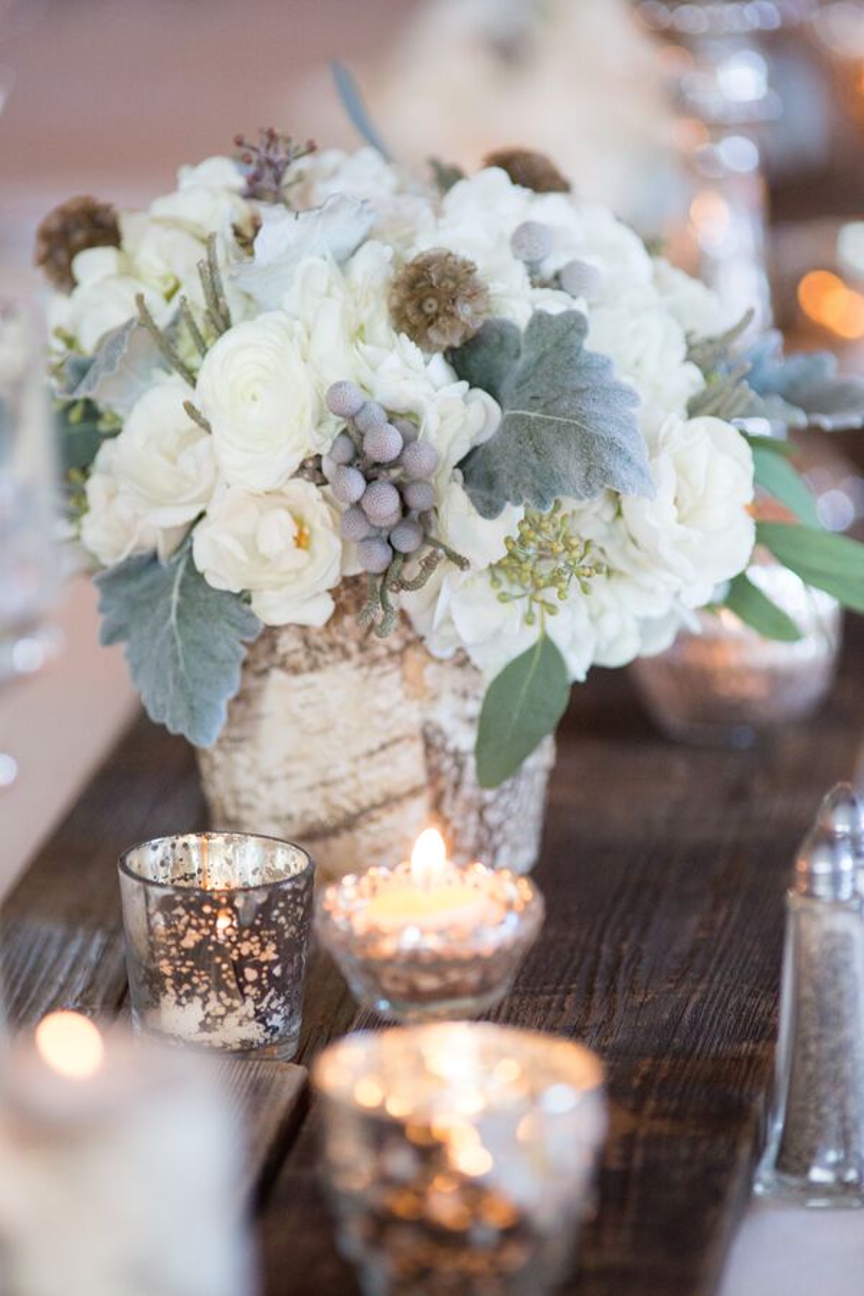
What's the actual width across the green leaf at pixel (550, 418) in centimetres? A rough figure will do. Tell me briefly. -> About 7 cm across.
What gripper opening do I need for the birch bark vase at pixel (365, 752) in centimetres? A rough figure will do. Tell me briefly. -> About 12 cm.
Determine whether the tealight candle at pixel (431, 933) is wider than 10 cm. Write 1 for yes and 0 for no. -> 0
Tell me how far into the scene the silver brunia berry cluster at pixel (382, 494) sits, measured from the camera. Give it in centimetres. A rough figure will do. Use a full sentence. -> The silver brunia berry cluster at pixel (382, 494) sits about 96 cm away.
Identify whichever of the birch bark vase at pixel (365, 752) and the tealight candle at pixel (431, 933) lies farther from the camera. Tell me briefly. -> It's the birch bark vase.
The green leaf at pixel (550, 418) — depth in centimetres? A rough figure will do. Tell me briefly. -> The depth is 97 cm.
